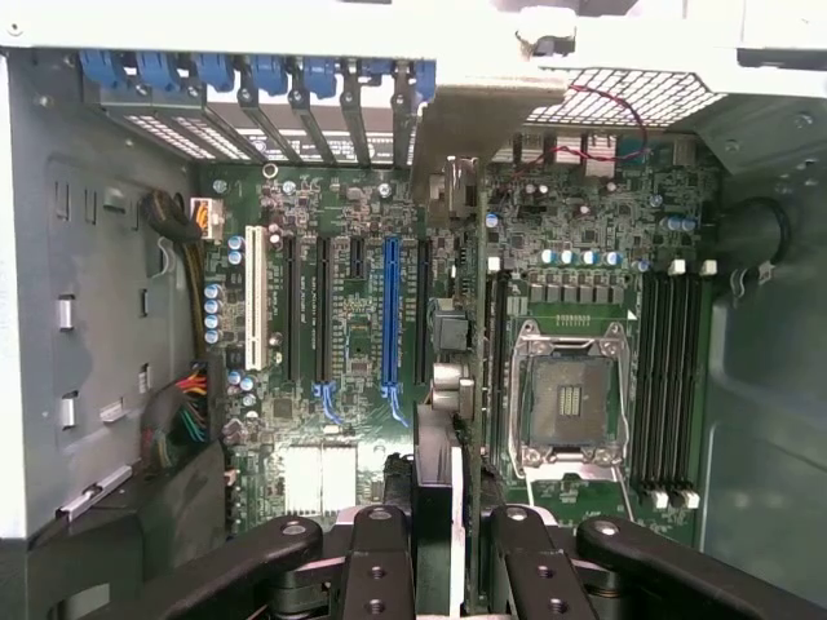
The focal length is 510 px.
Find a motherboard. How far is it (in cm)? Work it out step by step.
Position in the image: (340, 293)
Edge pixels: (209, 329), (705, 340)
Size in the image = √((705 - 209)² + (340 - 329)²) = 496 px
Real size ≈ 31.3 cm
Distance = focal length · real size / size in the image = 510 · 31.3 / 496 = 32.2 cm
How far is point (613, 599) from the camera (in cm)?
9.4
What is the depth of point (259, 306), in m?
0.30
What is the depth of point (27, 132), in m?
0.17
